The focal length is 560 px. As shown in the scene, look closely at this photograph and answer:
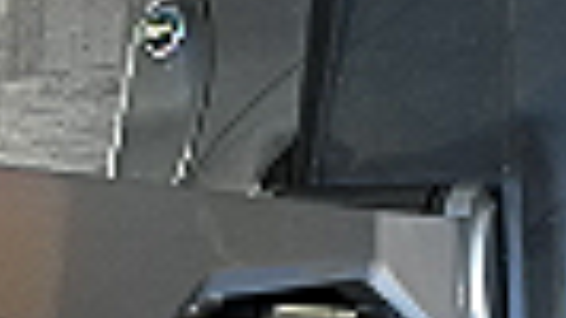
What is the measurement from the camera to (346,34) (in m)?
0.547

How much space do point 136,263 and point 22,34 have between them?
1.193 meters

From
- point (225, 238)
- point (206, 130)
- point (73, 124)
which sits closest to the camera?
point (225, 238)

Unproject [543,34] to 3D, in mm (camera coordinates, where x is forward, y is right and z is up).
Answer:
(403, 201, 96)

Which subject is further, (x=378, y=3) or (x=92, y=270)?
(x=378, y=3)

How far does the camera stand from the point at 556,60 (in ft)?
1.291

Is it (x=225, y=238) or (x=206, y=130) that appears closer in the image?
(x=225, y=238)

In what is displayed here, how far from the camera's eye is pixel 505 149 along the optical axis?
404 mm

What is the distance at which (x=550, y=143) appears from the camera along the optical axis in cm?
38.1

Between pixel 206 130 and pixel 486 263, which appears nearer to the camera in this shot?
pixel 486 263

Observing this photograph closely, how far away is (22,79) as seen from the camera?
3.884 ft

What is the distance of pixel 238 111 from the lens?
54.6 cm

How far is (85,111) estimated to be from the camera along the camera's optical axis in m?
1.077

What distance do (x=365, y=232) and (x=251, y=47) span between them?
1.156 feet

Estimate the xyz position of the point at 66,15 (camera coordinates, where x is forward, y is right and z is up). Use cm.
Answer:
(113.4, -40.7, 27.5)

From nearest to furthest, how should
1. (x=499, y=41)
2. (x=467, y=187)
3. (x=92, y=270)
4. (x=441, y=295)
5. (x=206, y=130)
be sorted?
(x=92, y=270), (x=441, y=295), (x=467, y=187), (x=499, y=41), (x=206, y=130)

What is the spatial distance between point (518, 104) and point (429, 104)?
8.7 cm

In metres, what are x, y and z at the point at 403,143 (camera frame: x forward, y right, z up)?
(0.471, 0.105, 0.014)

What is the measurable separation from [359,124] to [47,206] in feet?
1.307

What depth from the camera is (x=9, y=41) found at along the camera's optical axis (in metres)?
1.219

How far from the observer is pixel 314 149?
51.0 centimetres

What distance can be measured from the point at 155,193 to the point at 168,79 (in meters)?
0.475

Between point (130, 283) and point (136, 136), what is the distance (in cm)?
49.1
